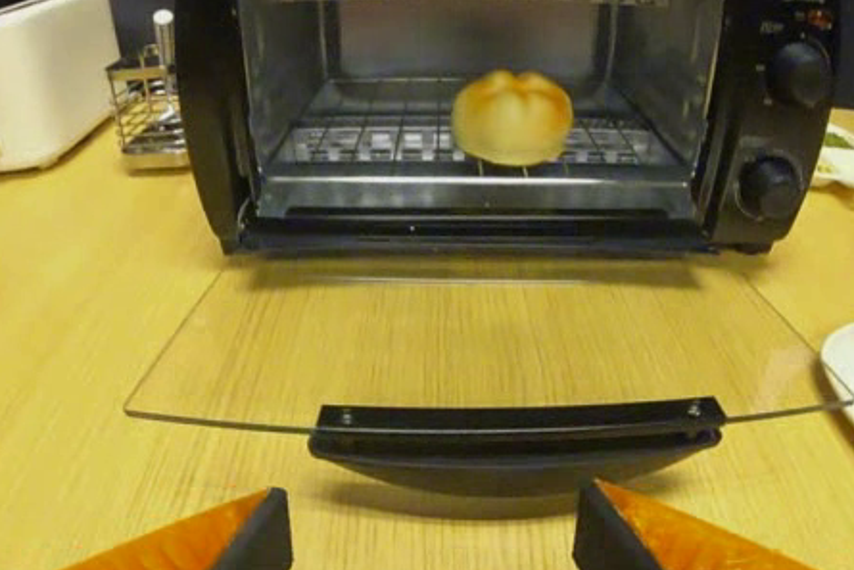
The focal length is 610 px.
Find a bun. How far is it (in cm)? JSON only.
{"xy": [509, 118], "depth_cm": 32.0}
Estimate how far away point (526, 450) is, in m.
0.18
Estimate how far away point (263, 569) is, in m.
0.12
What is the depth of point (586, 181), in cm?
32.4
